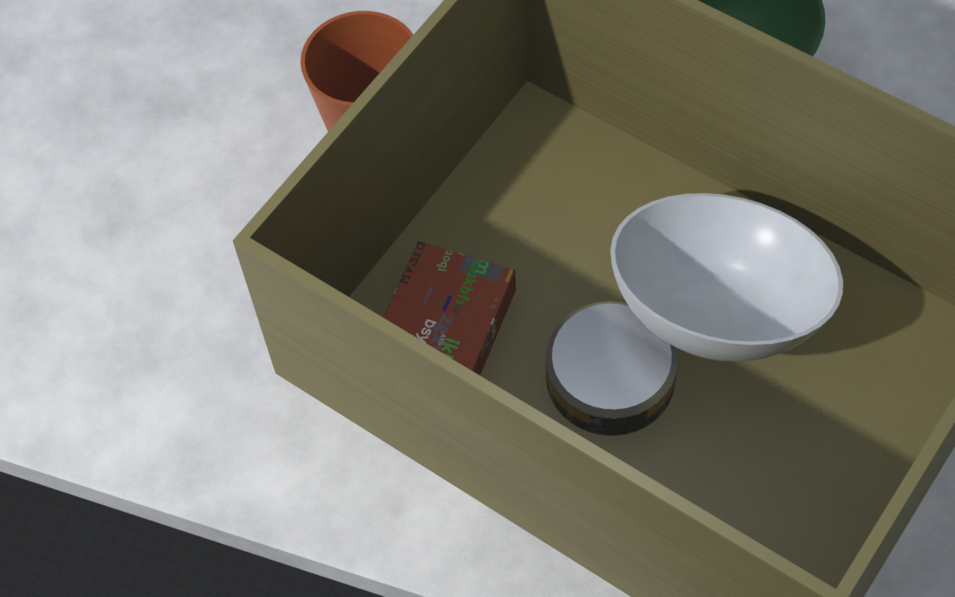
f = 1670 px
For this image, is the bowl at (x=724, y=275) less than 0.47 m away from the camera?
no
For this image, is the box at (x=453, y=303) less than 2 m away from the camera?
yes
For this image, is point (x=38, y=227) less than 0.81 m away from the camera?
no
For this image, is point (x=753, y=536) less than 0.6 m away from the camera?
no
